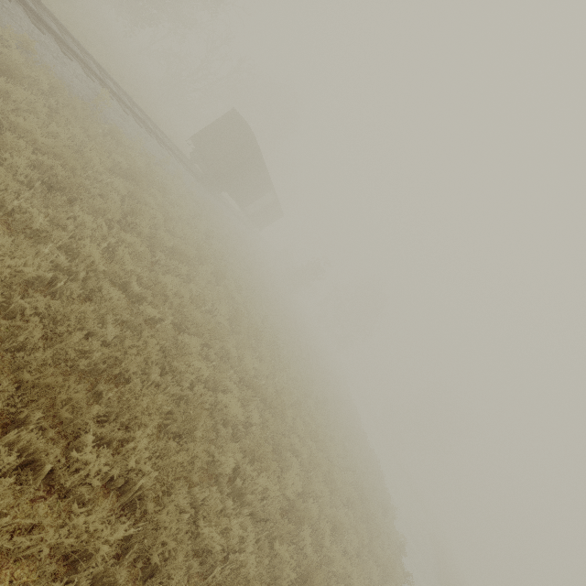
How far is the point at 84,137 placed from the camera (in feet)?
27.5

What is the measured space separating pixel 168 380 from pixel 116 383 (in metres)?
0.99

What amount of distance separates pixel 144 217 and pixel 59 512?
6.54 m

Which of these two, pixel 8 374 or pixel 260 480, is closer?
pixel 8 374

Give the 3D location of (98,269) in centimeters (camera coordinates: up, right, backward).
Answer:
(41, -344, -518)

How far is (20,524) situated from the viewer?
9.07 ft

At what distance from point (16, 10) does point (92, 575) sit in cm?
1268

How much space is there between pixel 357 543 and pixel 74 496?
9.79 meters

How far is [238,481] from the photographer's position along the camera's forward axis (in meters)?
5.79

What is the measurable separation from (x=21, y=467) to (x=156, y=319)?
12.0 ft

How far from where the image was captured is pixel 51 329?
13.2 ft

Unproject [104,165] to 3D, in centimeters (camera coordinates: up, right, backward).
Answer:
(350, -516, -804)

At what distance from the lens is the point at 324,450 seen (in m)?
11.8

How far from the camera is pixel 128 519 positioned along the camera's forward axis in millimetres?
3707

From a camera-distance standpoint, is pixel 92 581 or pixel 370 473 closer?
pixel 92 581

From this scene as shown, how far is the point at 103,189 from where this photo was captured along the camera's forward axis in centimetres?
752

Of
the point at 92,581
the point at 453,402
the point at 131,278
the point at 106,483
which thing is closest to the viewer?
the point at 92,581

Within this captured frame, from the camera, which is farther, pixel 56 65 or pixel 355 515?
pixel 355 515

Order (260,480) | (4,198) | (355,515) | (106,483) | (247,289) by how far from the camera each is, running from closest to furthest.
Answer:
(106,483), (4,198), (260,480), (355,515), (247,289)

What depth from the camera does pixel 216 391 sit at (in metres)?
7.30

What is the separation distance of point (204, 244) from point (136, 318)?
6964mm

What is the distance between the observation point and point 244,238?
28219 millimetres
